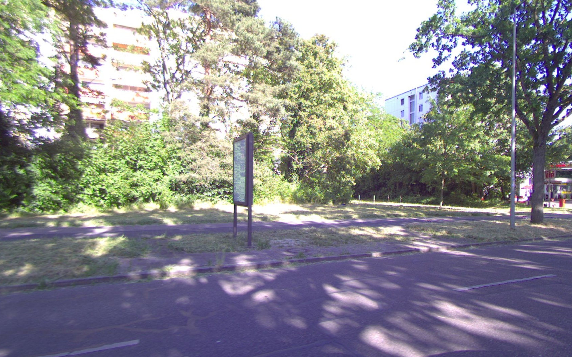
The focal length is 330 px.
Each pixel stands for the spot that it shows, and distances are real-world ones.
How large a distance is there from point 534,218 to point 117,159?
20.9 metres

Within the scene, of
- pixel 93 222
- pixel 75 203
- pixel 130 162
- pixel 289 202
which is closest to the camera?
pixel 93 222

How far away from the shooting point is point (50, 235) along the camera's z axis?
30.3 feet

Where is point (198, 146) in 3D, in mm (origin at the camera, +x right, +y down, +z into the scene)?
(-5100, -1766, 19551)

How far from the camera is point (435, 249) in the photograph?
925 cm

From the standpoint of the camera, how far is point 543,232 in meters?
12.2

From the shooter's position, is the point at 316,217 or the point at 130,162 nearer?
the point at 316,217

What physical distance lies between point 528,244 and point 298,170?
71.7ft

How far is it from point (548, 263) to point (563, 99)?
1051 centimetres

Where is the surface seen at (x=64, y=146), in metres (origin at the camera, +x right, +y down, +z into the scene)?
(-10.69, -1.49, 16.52)

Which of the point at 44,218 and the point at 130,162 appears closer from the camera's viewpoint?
the point at 44,218

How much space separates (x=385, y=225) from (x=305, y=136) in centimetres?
1386

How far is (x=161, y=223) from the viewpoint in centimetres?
1294

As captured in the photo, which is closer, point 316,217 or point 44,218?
point 44,218

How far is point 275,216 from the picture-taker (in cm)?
1579

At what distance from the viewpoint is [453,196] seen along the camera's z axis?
3407 centimetres

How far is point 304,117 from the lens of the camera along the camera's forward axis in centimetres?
2964

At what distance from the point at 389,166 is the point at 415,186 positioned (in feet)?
24.3

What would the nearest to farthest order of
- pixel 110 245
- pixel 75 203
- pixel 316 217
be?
pixel 110 245 < pixel 316 217 < pixel 75 203

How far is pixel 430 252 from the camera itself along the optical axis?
29.4ft

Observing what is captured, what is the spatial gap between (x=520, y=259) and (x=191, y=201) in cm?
1675

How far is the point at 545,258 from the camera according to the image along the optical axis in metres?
7.65

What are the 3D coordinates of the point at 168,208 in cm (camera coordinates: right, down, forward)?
(-645, 159, 1841)
